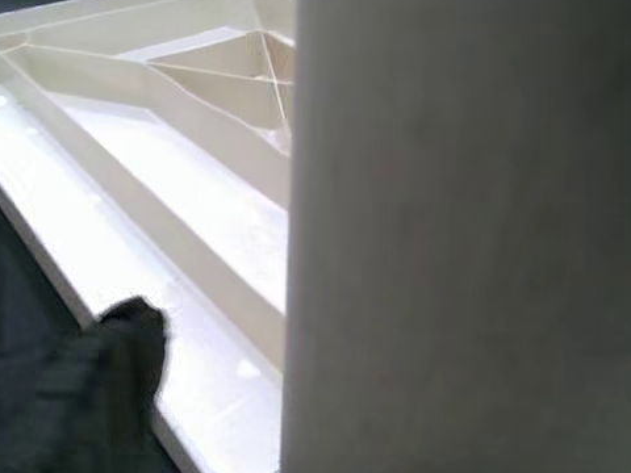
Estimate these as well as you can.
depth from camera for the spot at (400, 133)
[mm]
52 mm
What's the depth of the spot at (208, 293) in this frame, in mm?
190 mm
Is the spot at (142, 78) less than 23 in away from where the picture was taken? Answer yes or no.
Yes
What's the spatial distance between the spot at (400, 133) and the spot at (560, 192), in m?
0.017 m
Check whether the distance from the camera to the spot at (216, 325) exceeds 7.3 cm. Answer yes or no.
Yes
